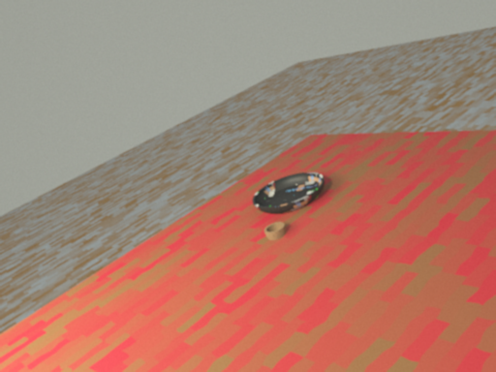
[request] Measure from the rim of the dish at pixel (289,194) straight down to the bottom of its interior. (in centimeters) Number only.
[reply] 1.5
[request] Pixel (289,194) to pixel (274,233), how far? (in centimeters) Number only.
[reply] 14.1
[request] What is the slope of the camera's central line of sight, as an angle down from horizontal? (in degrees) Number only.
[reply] 19
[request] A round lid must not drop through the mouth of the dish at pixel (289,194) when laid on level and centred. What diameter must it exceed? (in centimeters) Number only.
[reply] 11.3
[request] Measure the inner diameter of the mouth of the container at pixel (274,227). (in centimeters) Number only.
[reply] 2.3
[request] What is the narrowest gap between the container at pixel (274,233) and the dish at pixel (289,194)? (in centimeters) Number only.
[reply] 3.6
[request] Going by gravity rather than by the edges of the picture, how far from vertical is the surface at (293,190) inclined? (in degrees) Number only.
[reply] 89
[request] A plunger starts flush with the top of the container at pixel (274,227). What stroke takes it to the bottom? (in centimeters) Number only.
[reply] 0.9
